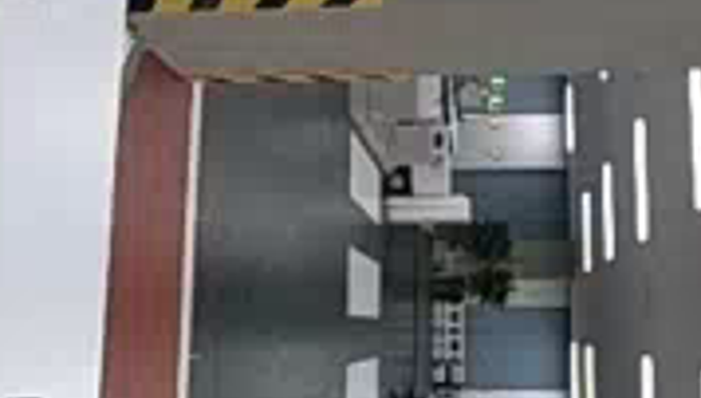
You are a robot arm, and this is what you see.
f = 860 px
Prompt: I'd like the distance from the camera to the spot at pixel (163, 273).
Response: 9.9 ft

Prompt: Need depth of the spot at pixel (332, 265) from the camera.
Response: 19.9 ft

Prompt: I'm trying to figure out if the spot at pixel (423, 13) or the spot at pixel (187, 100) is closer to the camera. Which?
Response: the spot at pixel (423, 13)

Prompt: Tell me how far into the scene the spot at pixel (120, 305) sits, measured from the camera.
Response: 8.9 ft

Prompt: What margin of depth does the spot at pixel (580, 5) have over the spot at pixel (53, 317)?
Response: 5.8 ft

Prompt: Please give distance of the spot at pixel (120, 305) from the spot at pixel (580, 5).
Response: 5.4 ft

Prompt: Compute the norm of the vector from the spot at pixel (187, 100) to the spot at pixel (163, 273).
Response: 2.1 ft

